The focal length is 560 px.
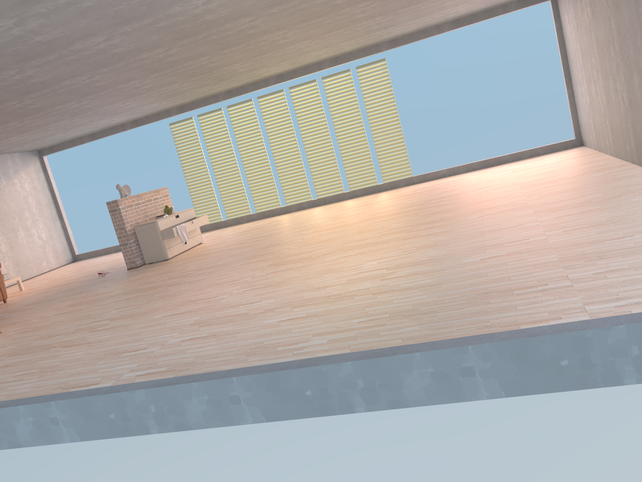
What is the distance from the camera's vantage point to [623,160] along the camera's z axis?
6.52 meters

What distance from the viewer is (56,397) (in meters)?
2.88

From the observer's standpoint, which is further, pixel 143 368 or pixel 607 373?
pixel 143 368

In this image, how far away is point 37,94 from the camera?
6565mm

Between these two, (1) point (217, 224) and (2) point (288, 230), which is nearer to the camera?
(2) point (288, 230)

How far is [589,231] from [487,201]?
2293mm

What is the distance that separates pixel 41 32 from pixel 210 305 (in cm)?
258

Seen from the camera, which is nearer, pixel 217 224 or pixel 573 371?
pixel 573 371

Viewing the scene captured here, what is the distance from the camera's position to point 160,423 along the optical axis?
8.82ft

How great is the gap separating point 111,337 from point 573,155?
676cm

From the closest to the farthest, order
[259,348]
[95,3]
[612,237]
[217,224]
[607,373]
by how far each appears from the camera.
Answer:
[607,373], [259,348], [612,237], [95,3], [217,224]

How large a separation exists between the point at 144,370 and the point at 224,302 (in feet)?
4.22

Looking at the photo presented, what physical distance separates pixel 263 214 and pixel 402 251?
6.23 m

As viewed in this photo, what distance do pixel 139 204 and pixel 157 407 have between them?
6457 mm

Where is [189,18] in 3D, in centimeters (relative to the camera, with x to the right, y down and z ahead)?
(-122, -205, 512)

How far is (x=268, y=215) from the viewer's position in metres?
10.7

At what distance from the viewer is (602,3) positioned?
19.7 ft

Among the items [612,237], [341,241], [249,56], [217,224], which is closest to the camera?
[612,237]

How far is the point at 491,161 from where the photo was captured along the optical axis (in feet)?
30.9

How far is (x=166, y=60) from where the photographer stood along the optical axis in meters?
6.56

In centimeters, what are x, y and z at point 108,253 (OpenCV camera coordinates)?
(-455, 27, 1188)

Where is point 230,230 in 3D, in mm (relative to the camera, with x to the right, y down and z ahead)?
(-1674, -203, 10276)

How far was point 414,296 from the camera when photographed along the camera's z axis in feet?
11.4
